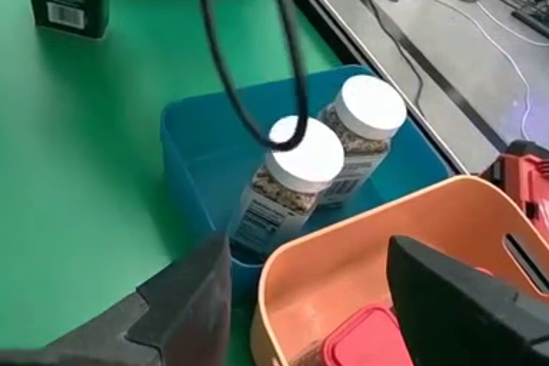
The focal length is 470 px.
Q: to reach the orange bin at <325, 270> do the jaws go right? Format: JSON
A: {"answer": true}
Q: Is the blue bin at <213, 156> left or right of the robot hand? Format: JSON
A: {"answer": "left"}
Q: If I want the jaws centered on the orange bin at <325, 270> vertically in the wrist view, how far up or down do I go, in centimeters? Format: JSON Use signs: + is down.
A: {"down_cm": 11.9}
Q: Advance the TCP 10 cm along its approach direction: would it remain short of the orange bin at <325, 270>? Format: JSON
A: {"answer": true}
